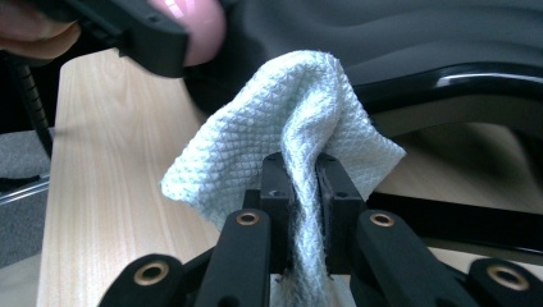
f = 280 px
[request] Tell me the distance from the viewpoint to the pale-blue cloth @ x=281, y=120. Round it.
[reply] 4 in
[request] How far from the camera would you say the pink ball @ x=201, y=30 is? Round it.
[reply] 5 in
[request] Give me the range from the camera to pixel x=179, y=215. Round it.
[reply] 8 in
